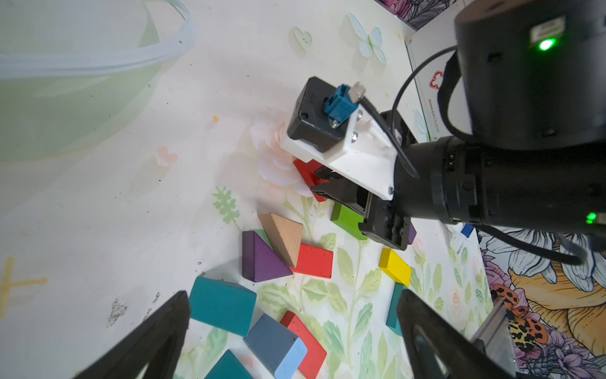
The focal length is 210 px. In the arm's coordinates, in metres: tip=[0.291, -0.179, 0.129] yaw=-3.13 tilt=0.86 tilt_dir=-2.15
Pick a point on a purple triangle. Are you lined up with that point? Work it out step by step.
Purple triangle: at (264, 266)
Going straight down, the gripper lands at: (222, 266)
Offset right in the image ≈ 0.030 m
Offset up in the image ≈ 0.002 m
Image right, in the arm's axes = (cos(yaw), sin(yaw)) = (cos(-3.13), sin(-3.13)) = (-1.000, -0.012)
Image up, in the arm's axes = (-sin(yaw), cos(yaw)) = (0.012, -1.000)
Move = offset right * image right + offset up * image up = 0.030 * (-1.000, -0.012) + 0.002 * (0.012, -1.000) = (-0.030, -0.002) m
New position = tip + move = (0.291, -0.179) + (-0.030, -0.002) = (0.261, -0.181) m
Distance to move = sqrt((-0.030)^2 + (-0.002)^2) = 0.030 m
Lined up (within 0.02 m)? 0.030 >= 0.02, so no
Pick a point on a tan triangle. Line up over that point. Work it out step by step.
Tan triangle: at (282, 229)
Going straight down, the gripper lands at: (222, 266)
Offset right in the image ≈ 0.049 m
Offset up in the image ≈ 0.032 m
Image right, in the arm's axes = (cos(yaw), sin(yaw)) = (cos(-3.13), sin(-3.13)) = (-1.000, -0.012)
Image up, in the arm's axes = (-sin(yaw), cos(yaw)) = (0.012, -1.000)
Move = offset right * image right + offset up * image up = 0.049 * (-1.000, -0.012) + 0.032 * (0.012, -1.000) = (-0.049, -0.033) m
New position = tip + move = (0.291, -0.179) + (-0.049, -0.033) = (0.242, -0.212) m
Distance to move = sqrt((-0.049)^2 + (-0.033)^2) = 0.059 m
Lined up before the move (within 0.02 m)? 0.059 >= 0.02, so no
